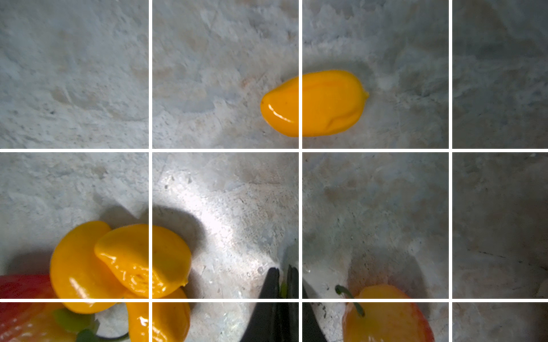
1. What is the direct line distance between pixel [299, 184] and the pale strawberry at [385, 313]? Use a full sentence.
The Euclidean distance from pixel [299, 184] to the pale strawberry at [385, 313] measures 66mm.
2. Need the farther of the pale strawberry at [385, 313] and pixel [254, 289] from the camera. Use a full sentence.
Of the pale strawberry at [385, 313] and pixel [254, 289], the camera is farther from pixel [254, 289].
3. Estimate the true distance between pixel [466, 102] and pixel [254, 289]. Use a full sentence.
Pixel [466, 102] and pixel [254, 289] are 137mm apart.
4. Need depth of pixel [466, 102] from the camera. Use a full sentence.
From the viewpoint of this photo, pixel [466, 102] is 88mm away.
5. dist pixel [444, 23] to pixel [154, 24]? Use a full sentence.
The vector from pixel [444, 23] to pixel [154, 24] has a length of 122mm.
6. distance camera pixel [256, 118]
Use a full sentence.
Pixel [256, 118] is at a depth of 89mm.
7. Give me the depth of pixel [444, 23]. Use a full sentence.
Relative to the camera, pixel [444, 23] sits at a depth of 81mm.
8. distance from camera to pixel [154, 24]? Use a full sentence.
Relative to the camera, pixel [154, 24] sits at a depth of 80mm.
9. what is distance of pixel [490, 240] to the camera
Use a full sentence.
Pixel [490, 240] appears at a camera distance of 103mm.
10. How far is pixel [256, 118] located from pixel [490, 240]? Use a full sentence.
distance from pixel [256, 118] to pixel [490, 240] is roughly 138mm
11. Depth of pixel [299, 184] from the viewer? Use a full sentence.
The distance between the lens and pixel [299, 184] is 95mm.
